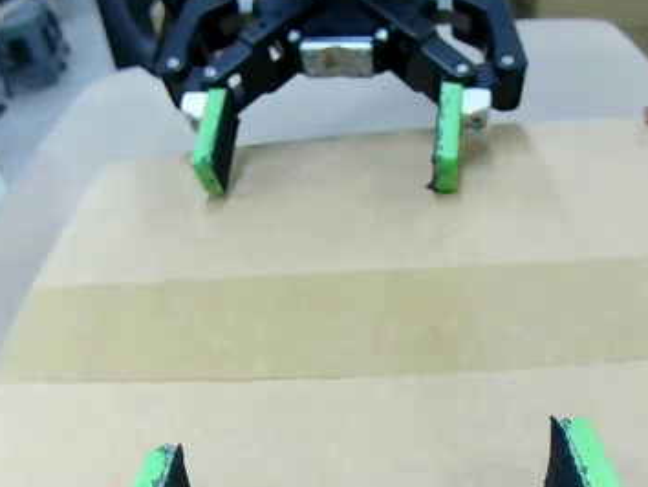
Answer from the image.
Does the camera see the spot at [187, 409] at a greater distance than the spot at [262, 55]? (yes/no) no
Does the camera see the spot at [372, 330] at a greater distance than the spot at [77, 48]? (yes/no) no
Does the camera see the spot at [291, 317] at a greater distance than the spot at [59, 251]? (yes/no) no
